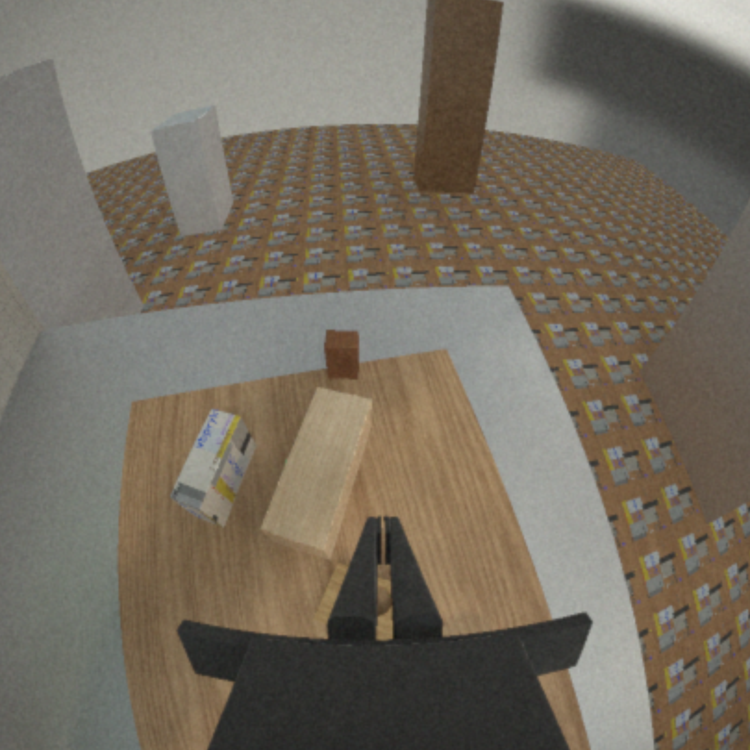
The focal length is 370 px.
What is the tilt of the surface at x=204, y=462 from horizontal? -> 0 deg.
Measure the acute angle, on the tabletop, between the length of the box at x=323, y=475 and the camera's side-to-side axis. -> 75 deg.
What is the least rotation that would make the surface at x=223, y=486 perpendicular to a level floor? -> 0 deg.
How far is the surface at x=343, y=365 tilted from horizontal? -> 90 deg.
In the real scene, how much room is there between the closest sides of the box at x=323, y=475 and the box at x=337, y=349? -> 0.051 meters.
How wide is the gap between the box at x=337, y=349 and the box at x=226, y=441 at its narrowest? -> 0.119 meters.
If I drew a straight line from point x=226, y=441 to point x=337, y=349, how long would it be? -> 0.156 meters.
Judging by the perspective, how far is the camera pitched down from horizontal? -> 53 deg.
